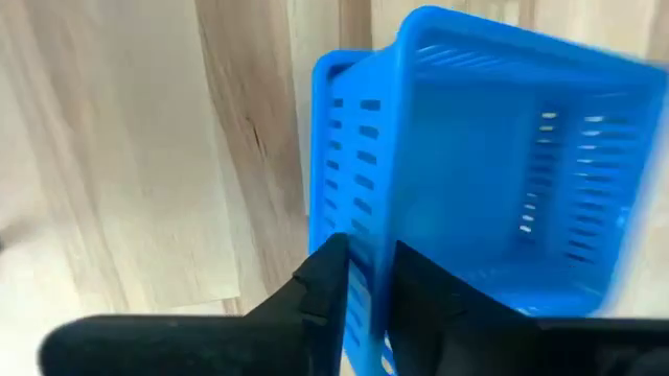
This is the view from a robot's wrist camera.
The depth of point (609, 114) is 0.180 m.
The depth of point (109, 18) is 0.159 m.
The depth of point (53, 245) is 0.183 m.
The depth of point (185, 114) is 0.178 m.
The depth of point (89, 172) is 0.176 m.
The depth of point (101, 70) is 0.164 m.
